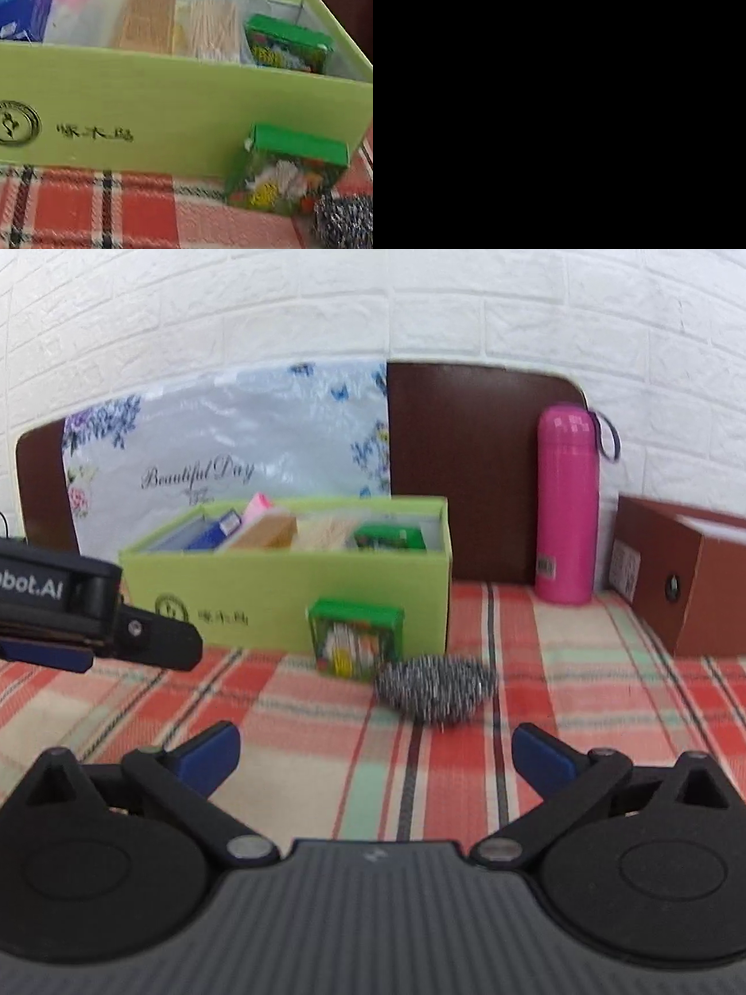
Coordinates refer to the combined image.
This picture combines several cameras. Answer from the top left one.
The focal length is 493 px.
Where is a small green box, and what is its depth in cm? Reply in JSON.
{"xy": [288, 42], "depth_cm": 32.5}
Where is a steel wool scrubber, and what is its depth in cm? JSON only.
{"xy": [369, 225], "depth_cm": 28.4}
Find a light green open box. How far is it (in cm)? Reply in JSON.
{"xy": [156, 112], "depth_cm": 27.7}
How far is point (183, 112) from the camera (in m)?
0.281
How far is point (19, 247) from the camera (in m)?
0.238
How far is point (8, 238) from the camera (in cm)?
24.0
